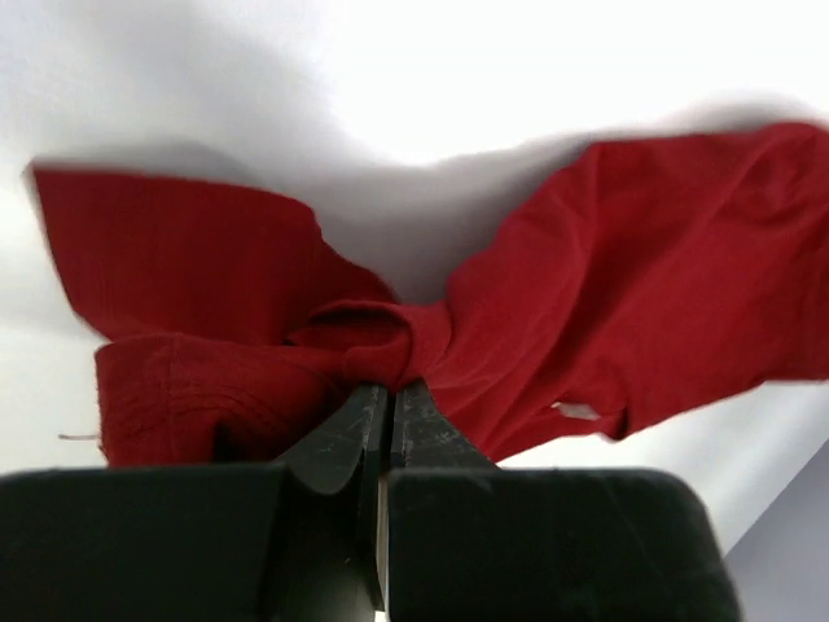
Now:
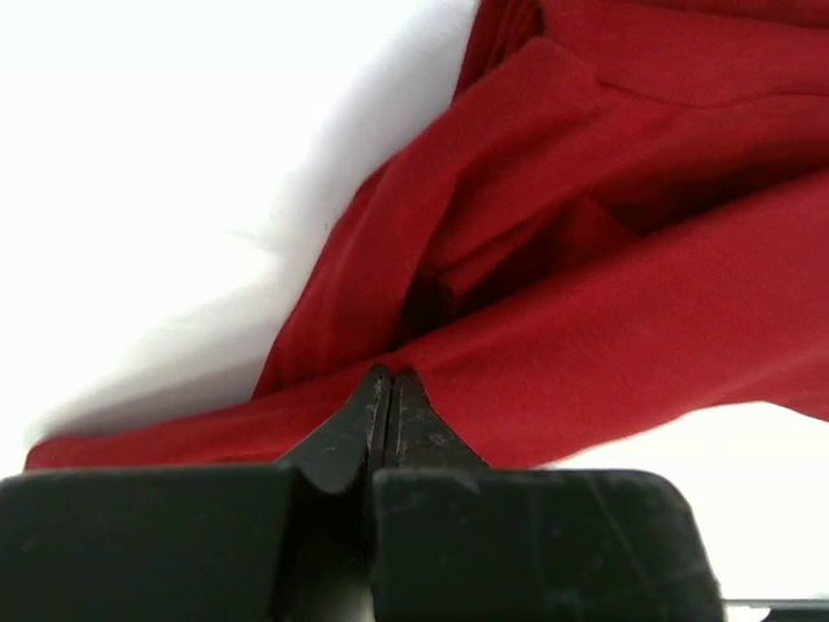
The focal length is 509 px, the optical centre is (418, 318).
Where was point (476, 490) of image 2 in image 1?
on the gripper
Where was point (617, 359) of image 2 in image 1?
hidden
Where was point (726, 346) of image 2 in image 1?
hidden
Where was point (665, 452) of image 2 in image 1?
hidden
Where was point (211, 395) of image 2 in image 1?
hidden
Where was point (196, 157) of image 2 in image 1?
[59, 325]
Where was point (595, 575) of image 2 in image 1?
on the gripper
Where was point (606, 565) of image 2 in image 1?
on the gripper
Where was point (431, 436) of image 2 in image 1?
on the gripper
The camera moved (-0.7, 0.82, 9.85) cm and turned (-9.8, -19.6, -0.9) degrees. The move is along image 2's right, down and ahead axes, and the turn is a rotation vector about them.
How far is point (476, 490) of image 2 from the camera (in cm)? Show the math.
In image 1: it moves with the camera, so can't triangulate
Estimated depth ≈ 3.4 cm
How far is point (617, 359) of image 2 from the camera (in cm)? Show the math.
In image 1: hidden, so can't triangulate
Estimated depth ≈ 17.1 cm
